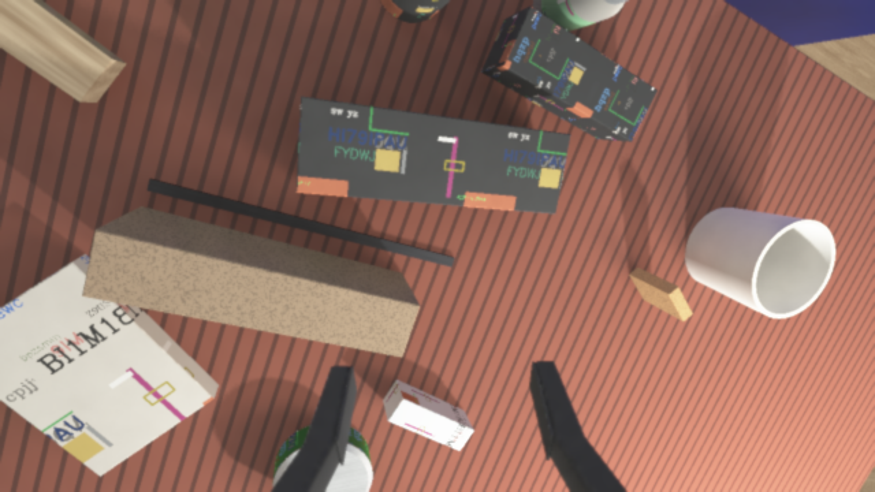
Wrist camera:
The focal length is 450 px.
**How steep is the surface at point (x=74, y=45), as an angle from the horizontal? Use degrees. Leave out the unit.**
0

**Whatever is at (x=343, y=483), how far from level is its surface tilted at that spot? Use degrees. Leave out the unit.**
0

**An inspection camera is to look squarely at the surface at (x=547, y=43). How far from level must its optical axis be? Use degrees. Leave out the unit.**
90

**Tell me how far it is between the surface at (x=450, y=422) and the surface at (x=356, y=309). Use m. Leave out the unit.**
0.168

